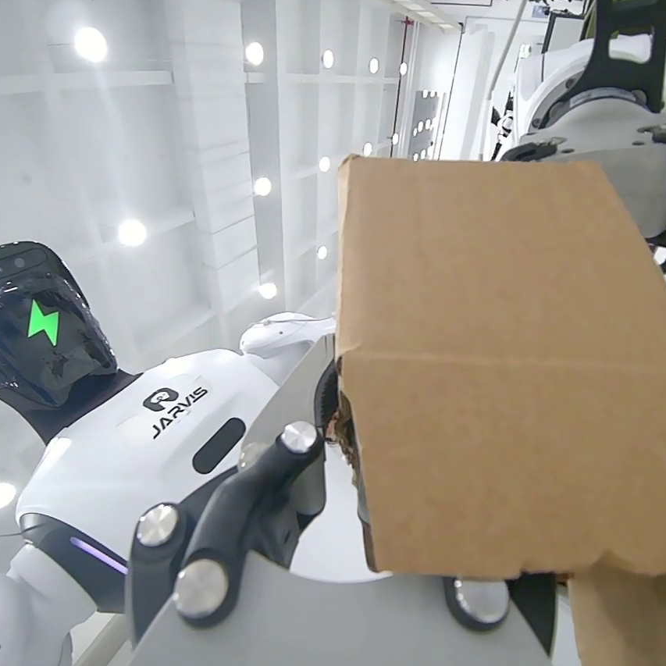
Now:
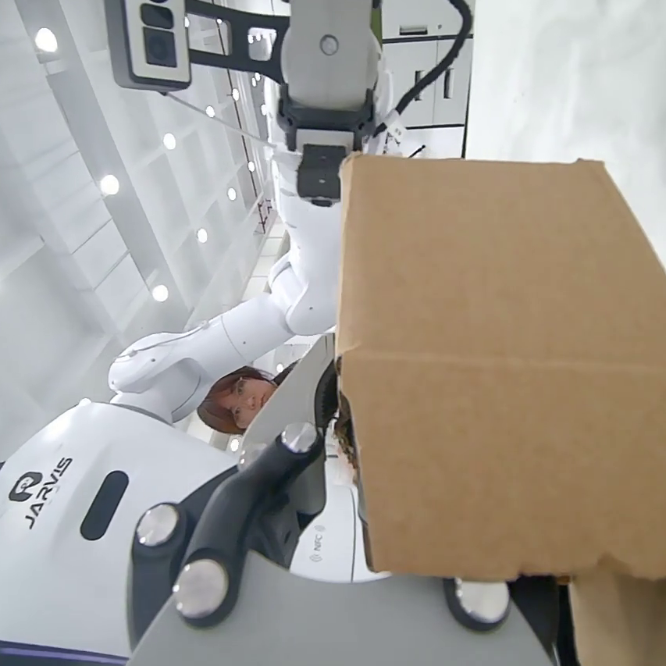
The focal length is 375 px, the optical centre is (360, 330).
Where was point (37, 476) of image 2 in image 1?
[173, 394]
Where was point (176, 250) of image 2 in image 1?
[295, 257]
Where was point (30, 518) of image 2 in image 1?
[157, 429]
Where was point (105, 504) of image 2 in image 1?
[219, 445]
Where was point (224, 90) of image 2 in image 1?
[386, 132]
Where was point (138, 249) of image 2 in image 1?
[265, 247]
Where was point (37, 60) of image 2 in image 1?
[243, 68]
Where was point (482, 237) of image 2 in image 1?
moved
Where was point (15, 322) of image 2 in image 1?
[147, 273]
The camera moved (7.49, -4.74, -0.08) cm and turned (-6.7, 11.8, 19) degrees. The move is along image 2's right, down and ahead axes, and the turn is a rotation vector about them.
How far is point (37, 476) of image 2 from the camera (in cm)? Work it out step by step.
Match in image 1: (173, 394)
Lens distortion: too large to triangulate
Estimated depth ≈ 35.1 cm
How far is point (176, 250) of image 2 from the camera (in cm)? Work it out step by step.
Match in image 1: (295, 257)
Lens distortion: small
Without the rotation = (295, 257) rotated by (6.7, -11.8, -19) degrees = (179, 246)
Disparity in y = 246 − 250 = -4 px, too small to triangulate
Estimated depth ≈ 534.3 cm
